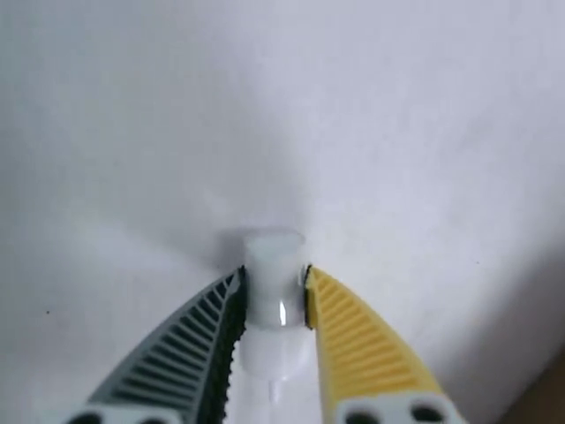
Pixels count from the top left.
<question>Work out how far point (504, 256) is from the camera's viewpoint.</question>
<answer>136 mm</answer>
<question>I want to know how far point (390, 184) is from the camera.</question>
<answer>122 mm</answer>
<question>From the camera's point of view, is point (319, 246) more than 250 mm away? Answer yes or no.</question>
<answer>no</answer>
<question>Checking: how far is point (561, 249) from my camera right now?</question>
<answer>135 mm</answer>
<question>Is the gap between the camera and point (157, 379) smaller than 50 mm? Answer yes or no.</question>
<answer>no</answer>
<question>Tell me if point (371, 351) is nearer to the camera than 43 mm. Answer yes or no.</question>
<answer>no</answer>
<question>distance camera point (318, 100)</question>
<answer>112 mm</answer>
